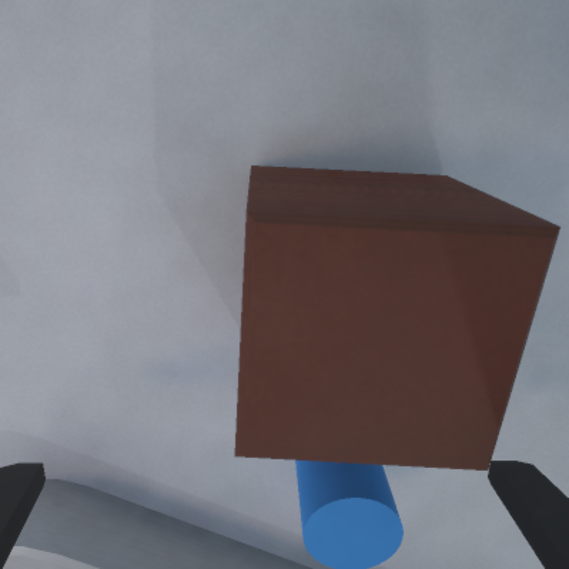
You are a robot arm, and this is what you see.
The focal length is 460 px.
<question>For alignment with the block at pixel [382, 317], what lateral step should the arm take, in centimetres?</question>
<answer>1.5 cm to the right, more or less.</answer>
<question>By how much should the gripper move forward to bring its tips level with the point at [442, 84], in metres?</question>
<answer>Still 0.025 m.</answer>
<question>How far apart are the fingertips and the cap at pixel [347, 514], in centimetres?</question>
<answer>Around 2.2 cm, I'd say.</answer>
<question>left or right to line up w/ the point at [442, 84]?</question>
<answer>From what I can see, right.</answer>
